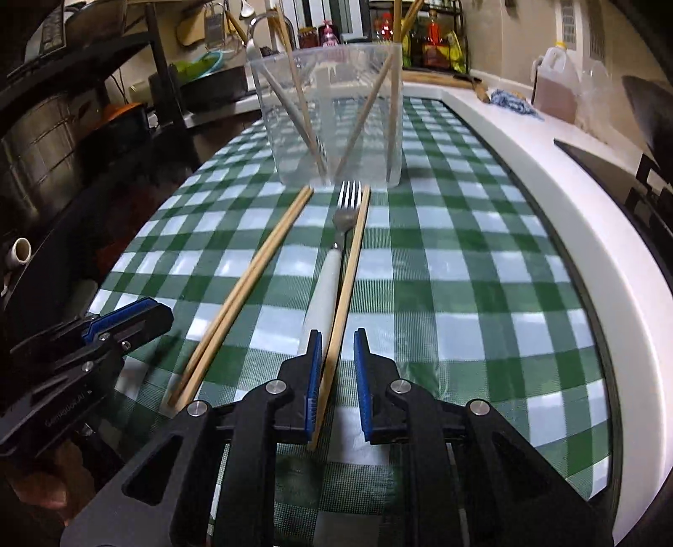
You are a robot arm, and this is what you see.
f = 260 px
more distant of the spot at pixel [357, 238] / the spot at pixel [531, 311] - The spot at pixel [357, 238]
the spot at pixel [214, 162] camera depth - 0.393 metres
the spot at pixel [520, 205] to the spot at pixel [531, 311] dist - 0.146 metres
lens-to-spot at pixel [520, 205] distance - 0.226 metres
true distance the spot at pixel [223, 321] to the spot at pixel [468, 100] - 0.575 metres
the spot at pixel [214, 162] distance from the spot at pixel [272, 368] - 0.400 metres
